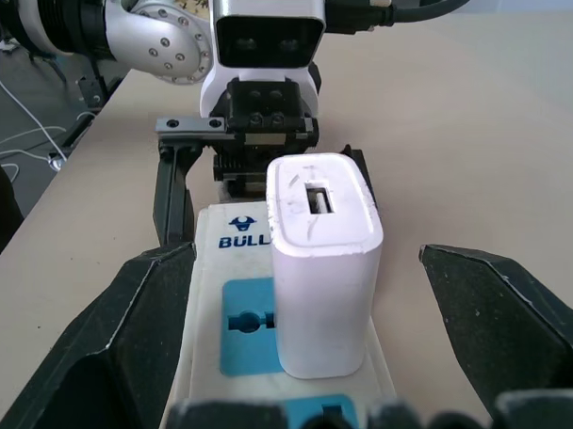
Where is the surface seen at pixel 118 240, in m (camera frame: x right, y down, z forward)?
(-0.089, 0.014, 0.195)

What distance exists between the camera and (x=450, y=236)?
19.0 centimetres

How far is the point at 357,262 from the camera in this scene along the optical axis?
3.19 inches

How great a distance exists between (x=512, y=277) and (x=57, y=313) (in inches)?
6.60

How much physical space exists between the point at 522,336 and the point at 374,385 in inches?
1.75

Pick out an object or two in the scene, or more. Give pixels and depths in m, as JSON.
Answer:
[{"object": "white charger", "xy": [321, 264], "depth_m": 0.081}]

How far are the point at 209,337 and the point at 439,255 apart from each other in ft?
0.234

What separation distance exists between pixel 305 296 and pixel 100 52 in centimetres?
24.1

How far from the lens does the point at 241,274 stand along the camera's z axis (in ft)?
0.443

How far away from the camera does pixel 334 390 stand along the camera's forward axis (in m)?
0.095

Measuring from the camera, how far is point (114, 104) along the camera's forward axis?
33.8 cm

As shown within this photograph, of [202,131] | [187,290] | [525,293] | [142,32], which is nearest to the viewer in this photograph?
[525,293]

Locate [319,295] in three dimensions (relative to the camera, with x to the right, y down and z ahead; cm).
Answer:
(0.8, 1.9, 8.7)

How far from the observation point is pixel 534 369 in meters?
0.064

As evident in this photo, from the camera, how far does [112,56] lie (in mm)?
248

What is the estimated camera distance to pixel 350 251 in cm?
8.0

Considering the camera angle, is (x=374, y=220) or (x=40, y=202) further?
(x=40, y=202)

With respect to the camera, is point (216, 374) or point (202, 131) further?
point (202, 131)
